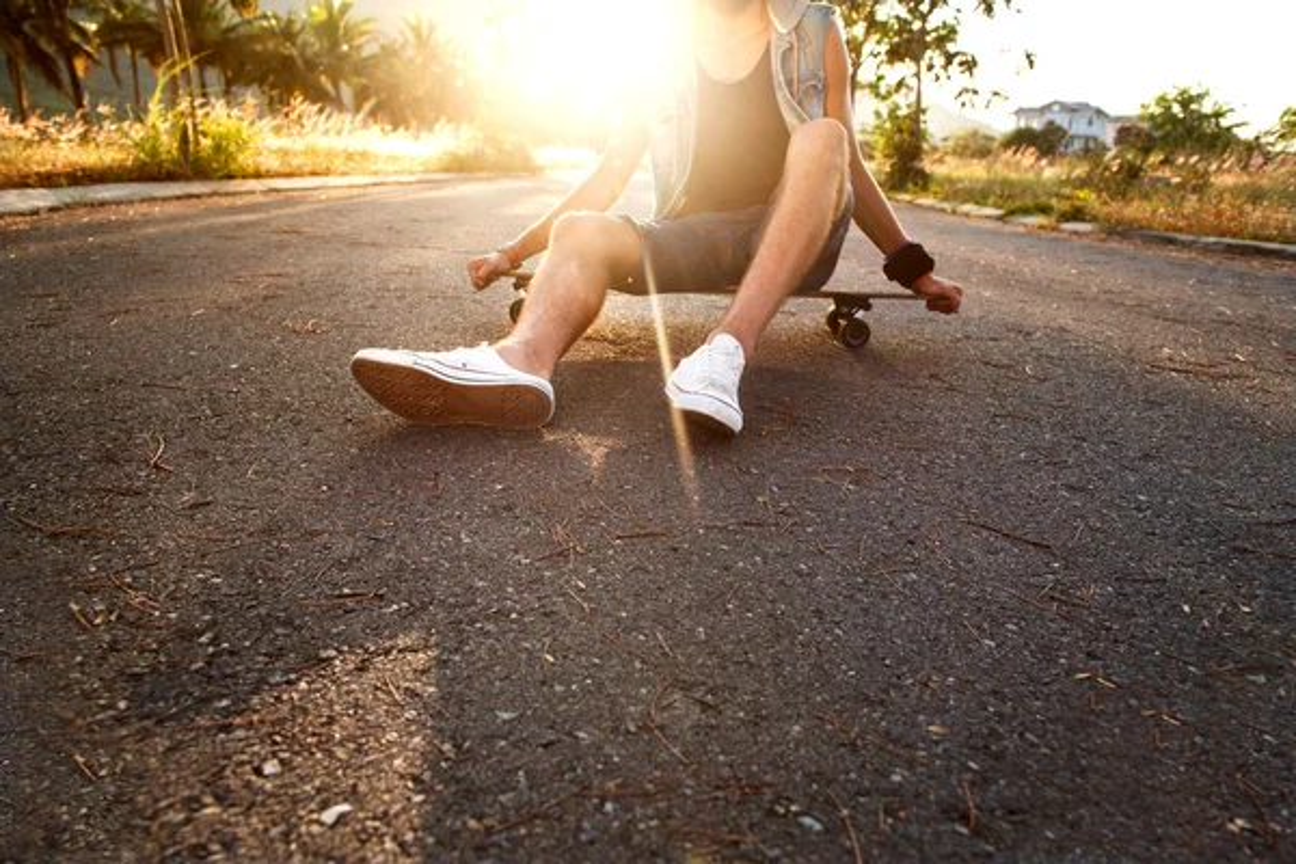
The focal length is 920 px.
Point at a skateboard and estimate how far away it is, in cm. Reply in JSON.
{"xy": [837, 318], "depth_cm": 202.6}
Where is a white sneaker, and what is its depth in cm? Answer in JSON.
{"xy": [454, 387], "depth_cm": 134.0}
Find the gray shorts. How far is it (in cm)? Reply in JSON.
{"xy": [720, 249], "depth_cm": 173.3}
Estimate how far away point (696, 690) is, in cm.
90.8
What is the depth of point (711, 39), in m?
1.779
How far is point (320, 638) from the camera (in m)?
0.957
